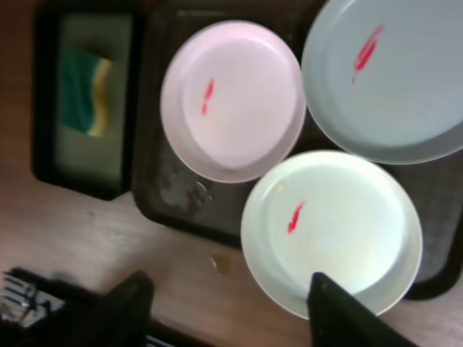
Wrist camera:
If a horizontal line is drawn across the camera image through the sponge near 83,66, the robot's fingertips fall below it.
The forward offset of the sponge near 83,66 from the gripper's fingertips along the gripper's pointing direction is 39.7cm.
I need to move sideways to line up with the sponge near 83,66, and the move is 21.0cm left.
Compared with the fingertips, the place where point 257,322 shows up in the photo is lower.
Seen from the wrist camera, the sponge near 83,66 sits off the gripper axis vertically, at 2.3cm up.
